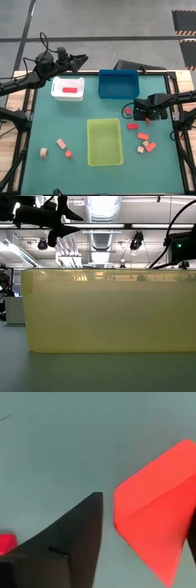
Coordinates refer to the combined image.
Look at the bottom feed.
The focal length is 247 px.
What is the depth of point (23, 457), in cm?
11.8
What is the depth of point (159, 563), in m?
0.094
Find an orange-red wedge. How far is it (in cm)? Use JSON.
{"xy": [160, 506], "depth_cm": 8.0}
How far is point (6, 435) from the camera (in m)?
0.114
